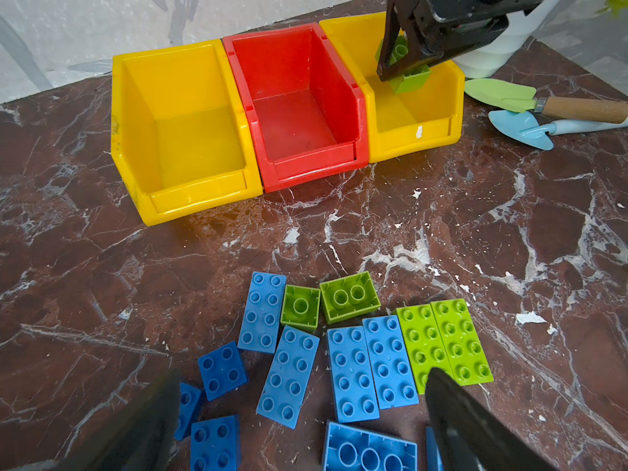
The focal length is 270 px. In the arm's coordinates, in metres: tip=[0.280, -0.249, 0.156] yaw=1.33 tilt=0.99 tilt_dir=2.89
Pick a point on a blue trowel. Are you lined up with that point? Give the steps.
Blue trowel: at (526, 128)
Spot straight below the gripper: (297, 393)
Offset right in the image ≈ 0.313 m
Offset up in the image ≈ 0.292 m
Image right, in the arm's axes = (cos(yaw), sin(yaw)) = (cos(1.33), sin(1.33)) = (0.238, 0.971)
Image up, in the arm's axes = (-sin(yaw), cos(yaw)) = (-0.971, 0.238)
Move = offset right * image right + offset up * image up = 0.313 * (0.238, 0.971) + 0.292 * (-0.971, 0.238) = (-0.209, 0.373) m
Target = tip + move = (0.280, -0.249) + (-0.209, 0.373) = (0.071, 0.124) m
Distance to move = sqrt((-0.209)^2 + 0.373^2) = 0.428 m
Lined up (within 0.02 m)? 0.428 >= 0.02, so no
